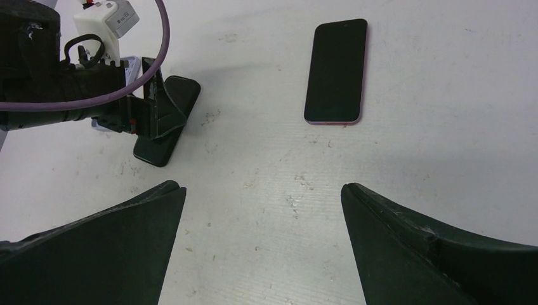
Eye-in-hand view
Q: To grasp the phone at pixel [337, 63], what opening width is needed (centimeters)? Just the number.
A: 6.8
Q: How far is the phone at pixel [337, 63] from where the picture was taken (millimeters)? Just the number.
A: 360
